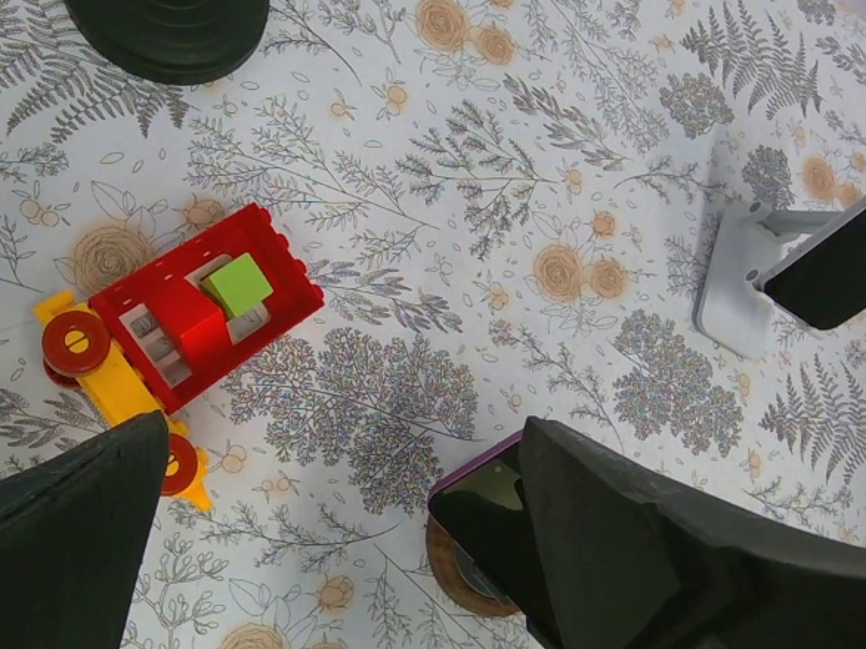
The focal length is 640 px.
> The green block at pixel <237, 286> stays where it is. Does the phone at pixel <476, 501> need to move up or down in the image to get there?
Up
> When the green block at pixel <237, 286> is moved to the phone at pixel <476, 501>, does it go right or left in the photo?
Right
